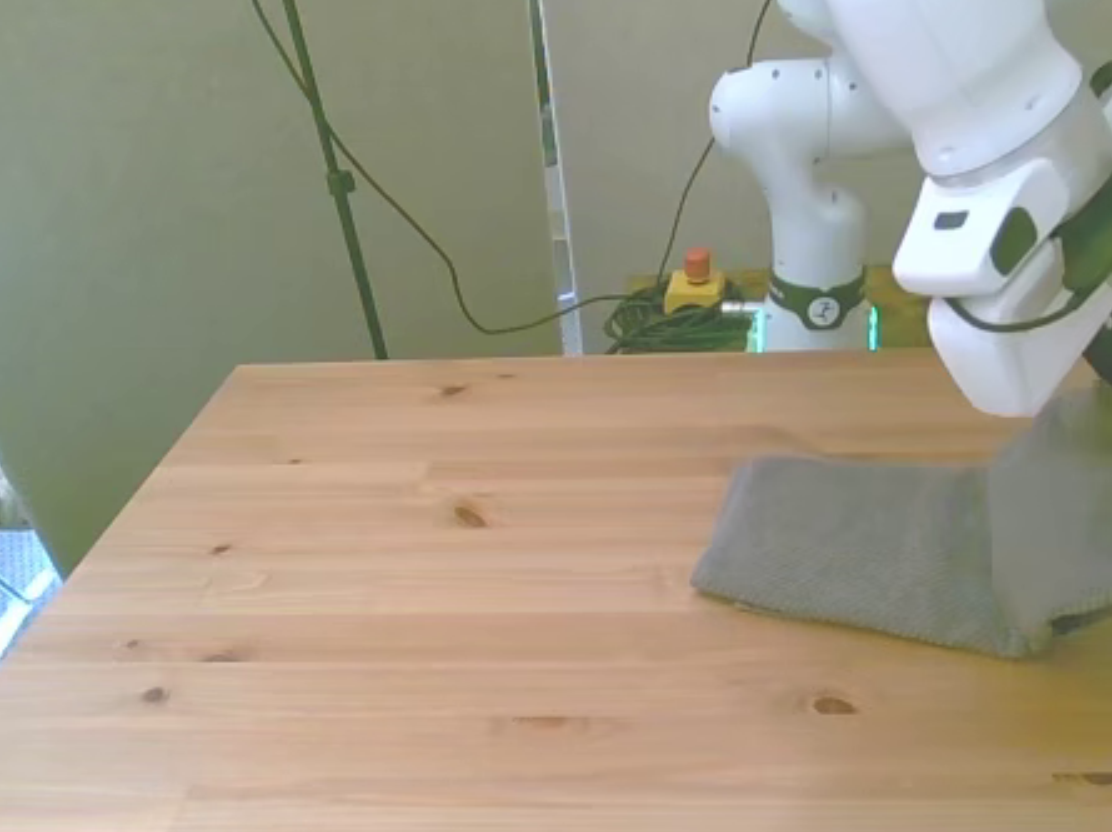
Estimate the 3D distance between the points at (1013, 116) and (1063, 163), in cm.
3.5
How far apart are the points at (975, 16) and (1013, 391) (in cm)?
18.1
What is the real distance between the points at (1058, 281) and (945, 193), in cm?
7.5
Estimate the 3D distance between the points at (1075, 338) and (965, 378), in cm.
6.3
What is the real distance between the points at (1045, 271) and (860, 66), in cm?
14.3
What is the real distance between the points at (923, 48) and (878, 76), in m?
0.029
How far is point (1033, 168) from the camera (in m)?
0.469
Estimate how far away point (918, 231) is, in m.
0.514
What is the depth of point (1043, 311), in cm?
51.2
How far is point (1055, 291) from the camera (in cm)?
51.4
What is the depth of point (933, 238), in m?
0.500
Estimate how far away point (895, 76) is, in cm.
46.3
